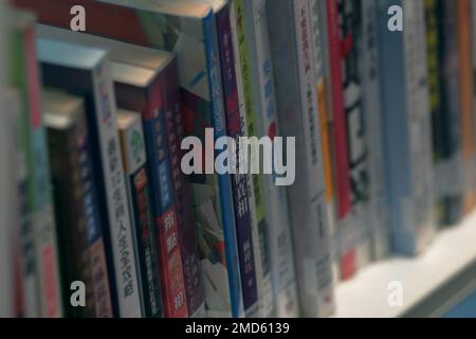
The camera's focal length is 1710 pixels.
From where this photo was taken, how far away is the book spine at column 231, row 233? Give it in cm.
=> 121.0 cm.
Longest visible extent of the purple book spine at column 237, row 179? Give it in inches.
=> 8.5 in.
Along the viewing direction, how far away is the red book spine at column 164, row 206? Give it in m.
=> 1.180 m.
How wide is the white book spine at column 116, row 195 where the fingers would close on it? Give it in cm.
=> 1.3 cm.
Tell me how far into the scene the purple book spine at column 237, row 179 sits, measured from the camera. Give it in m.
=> 1.205 m.
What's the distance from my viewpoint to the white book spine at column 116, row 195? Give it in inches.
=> 44.9 in.
